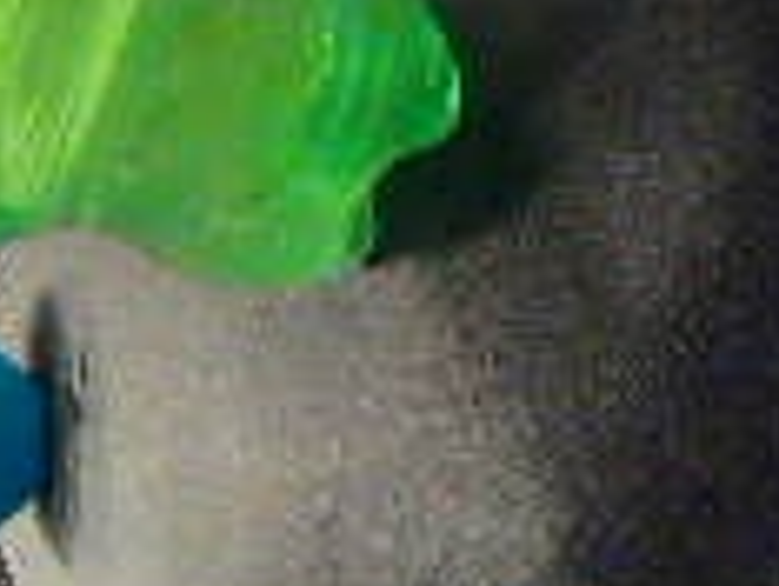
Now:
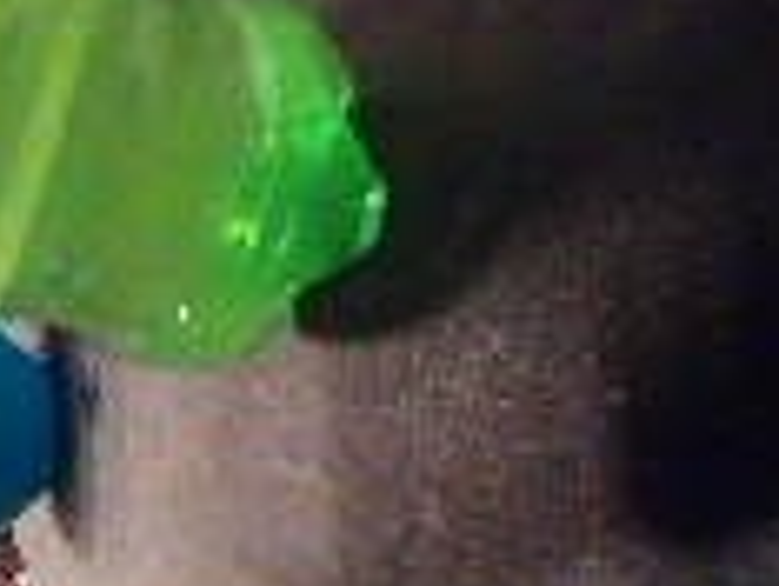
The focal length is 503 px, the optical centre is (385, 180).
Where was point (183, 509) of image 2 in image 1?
[178, 502]
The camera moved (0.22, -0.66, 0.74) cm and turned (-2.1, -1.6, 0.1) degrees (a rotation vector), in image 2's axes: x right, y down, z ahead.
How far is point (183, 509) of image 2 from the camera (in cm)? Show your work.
In image 1: (178, 502)
Lens distortion: too large to triangulate
Depth ≈ 13.9 cm
